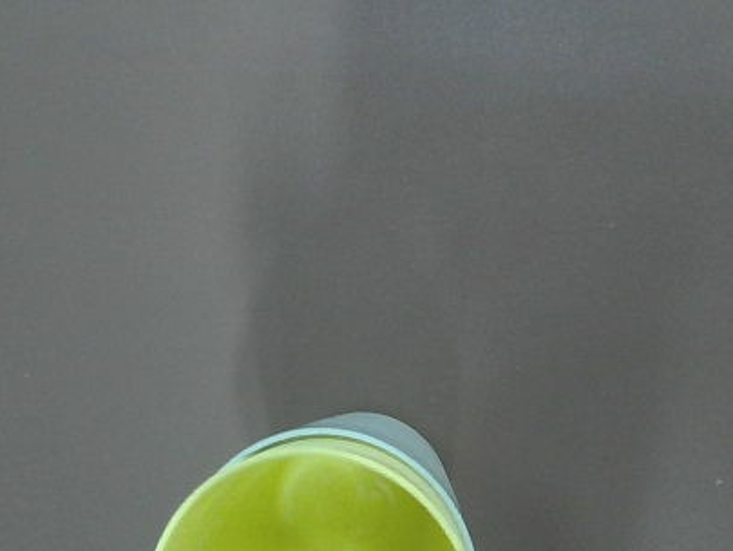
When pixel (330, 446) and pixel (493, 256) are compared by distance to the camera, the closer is pixel (330, 446).
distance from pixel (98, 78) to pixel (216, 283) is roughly 8.8 cm
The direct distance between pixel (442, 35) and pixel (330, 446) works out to 15.1 cm.
